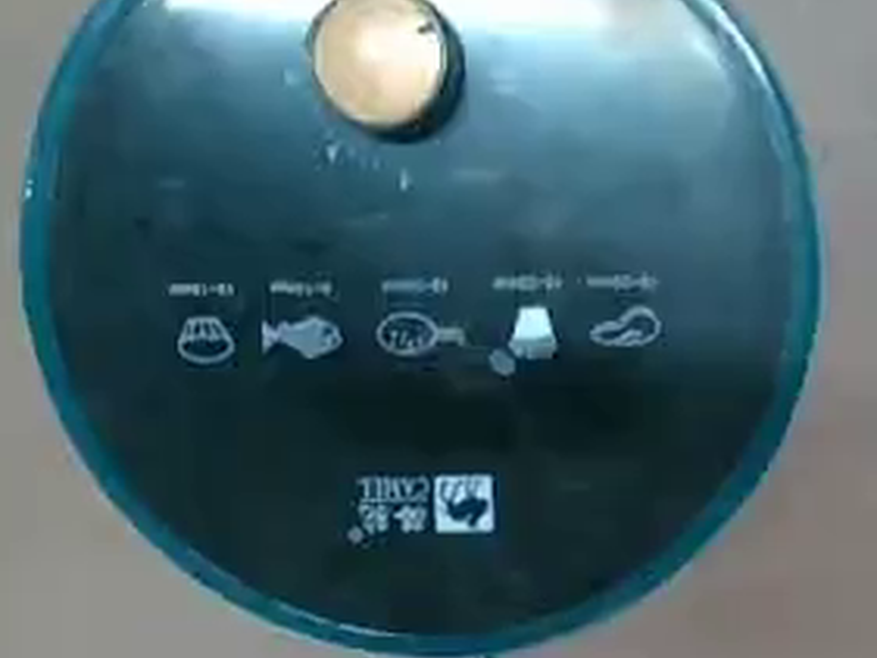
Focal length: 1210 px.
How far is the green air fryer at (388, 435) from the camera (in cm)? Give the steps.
Actual size ~ 19.5 cm
Endpoints: (114, 501), (815, 334)
Apparent size = sqrt((815 - 114)**2 + (501 - 334)**2) = 721 px
Distance from the camera = focal length * actual size / apparent size = 1210 * 19.5 / 721 = 32.7 cm
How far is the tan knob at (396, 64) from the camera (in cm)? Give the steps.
Actual size ~ 3.6 cm
Endpoints: (313, 23), (456, 94)
Apparent size = sqrt((456 - 313)**2 + (94 - 23)**2) = 160 px
Distance from the camera = focal length * actual size / apparent size = 1210 * 3.6 / 160 = 27.2 cm
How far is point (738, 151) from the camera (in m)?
0.307
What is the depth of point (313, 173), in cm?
30.7
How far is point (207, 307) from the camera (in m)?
0.316
